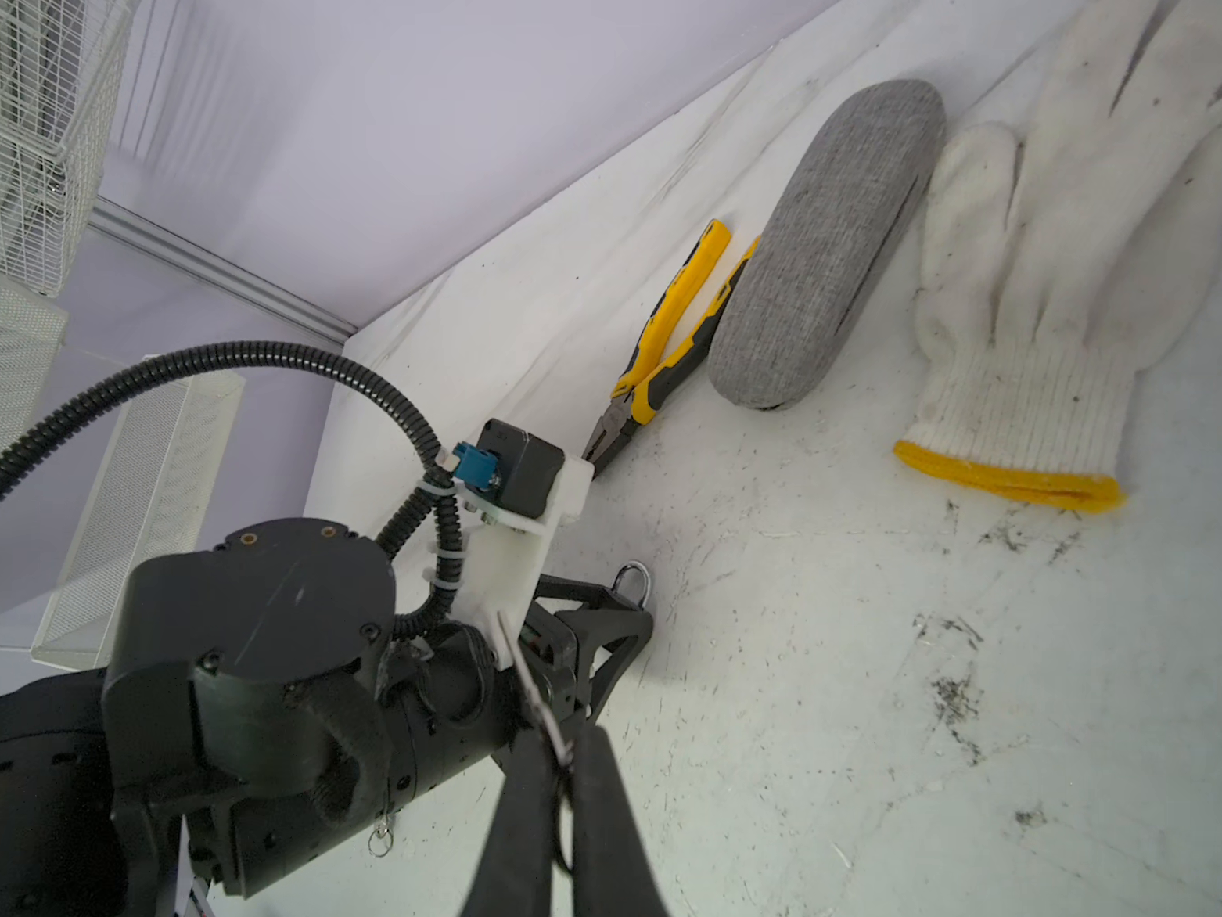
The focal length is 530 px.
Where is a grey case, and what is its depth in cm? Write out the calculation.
Pixel: (829, 244)
Opposite edges: (772, 212), (884, 270)
Span in pixels = √((884 - 772)² + (270 - 212)²) = 126 px
True span ≈ 6.1 cm
Distance = focal length · true span / span in pixels = 530 · 6.1 / 126 = 25.7 cm
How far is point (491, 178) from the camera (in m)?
0.541
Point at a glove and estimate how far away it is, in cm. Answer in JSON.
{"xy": [1060, 267], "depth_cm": 19.7}
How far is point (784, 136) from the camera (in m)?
0.330
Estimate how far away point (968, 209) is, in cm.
23.6
